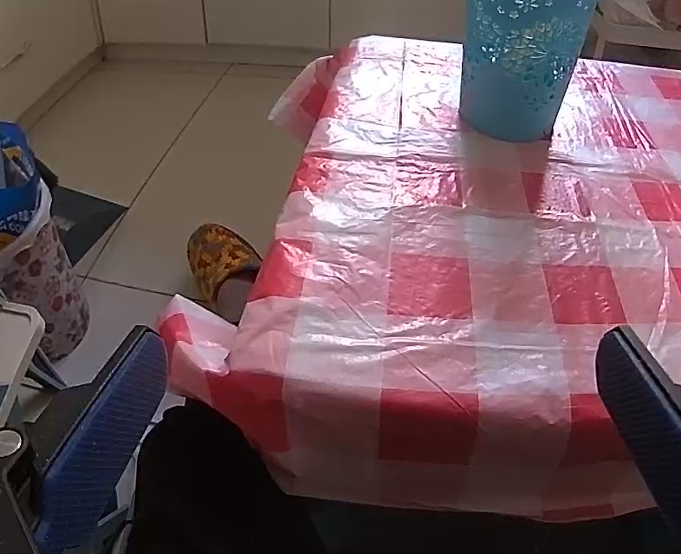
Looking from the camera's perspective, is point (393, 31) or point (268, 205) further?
point (393, 31)

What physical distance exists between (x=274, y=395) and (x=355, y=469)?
76 millimetres

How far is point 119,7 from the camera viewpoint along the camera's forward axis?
4.402ft

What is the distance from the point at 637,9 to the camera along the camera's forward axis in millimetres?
886

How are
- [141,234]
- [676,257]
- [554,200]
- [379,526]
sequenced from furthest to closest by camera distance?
[141,234] → [379,526] → [554,200] → [676,257]

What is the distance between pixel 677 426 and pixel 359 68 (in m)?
0.557

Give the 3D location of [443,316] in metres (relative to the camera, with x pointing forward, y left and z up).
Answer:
(0.338, -0.065, -0.026)

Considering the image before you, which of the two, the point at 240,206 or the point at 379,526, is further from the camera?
the point at 240,206

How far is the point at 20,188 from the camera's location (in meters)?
0.601

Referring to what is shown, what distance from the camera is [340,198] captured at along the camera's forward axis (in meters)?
0.415

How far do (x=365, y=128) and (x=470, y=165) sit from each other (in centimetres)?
10.6

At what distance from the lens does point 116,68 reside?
145.8 cm

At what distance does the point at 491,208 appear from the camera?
41.2 centimetres

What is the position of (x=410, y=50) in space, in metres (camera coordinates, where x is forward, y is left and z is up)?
(0.600, -0.083, 0.272)

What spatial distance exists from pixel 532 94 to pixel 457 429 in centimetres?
30.6

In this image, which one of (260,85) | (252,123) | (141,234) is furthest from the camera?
(260,85)

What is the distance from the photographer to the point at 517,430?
0.290 meters

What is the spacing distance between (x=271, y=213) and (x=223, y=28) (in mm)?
676

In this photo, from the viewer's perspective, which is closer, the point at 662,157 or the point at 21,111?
the point at 662,157

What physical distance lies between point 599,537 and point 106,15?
1.735 metres

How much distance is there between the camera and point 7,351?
41.7 cm

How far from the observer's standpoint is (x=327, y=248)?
0.378 m

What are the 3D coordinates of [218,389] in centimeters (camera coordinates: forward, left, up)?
(32.0, 7.5, -7.1)
